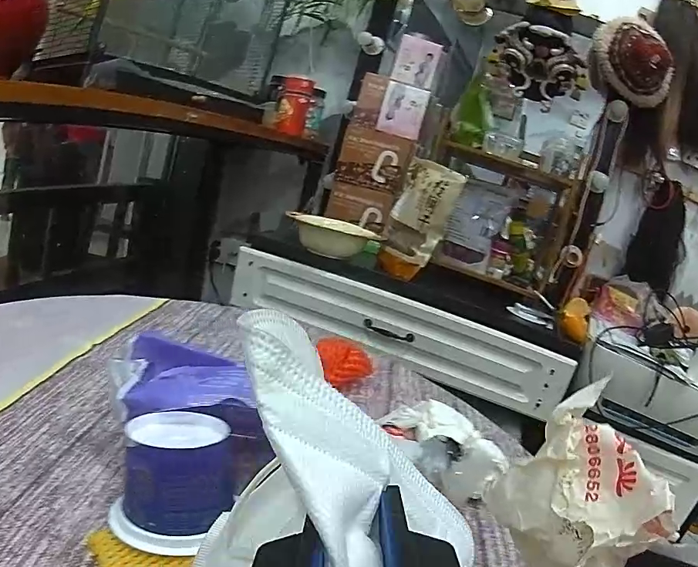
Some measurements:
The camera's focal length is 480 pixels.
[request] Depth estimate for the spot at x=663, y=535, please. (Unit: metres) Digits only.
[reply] 0.137
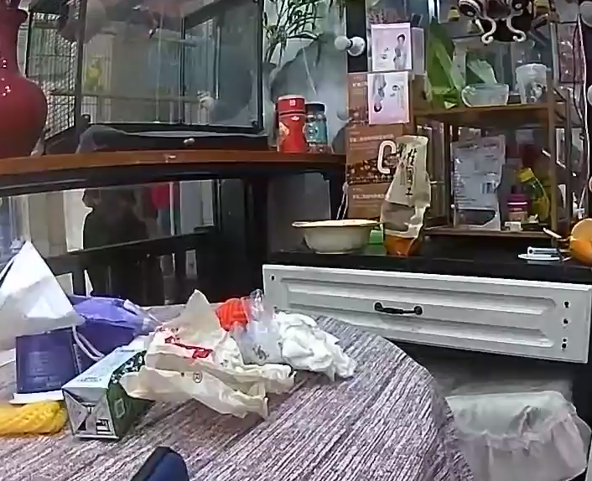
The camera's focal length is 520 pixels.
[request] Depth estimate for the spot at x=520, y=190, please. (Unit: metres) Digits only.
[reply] 1.163
